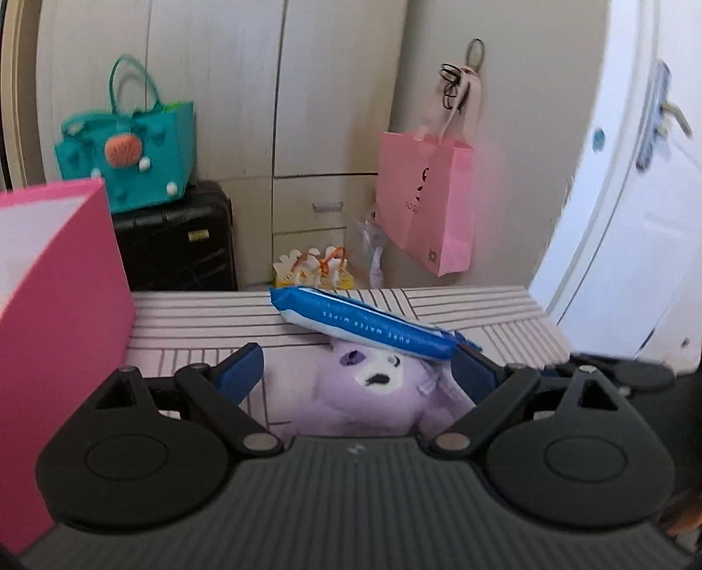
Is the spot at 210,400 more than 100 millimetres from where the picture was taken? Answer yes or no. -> No
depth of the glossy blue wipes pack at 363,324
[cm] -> Depth: 18.4 centimetres.
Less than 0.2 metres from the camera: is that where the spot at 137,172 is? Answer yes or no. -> No
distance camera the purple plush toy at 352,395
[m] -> Approximately 0.156 metres.
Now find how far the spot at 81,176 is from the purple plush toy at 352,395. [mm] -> They're about 733 millimetres apart.
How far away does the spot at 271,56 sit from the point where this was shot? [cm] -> The depth is 69.7 centimetres.
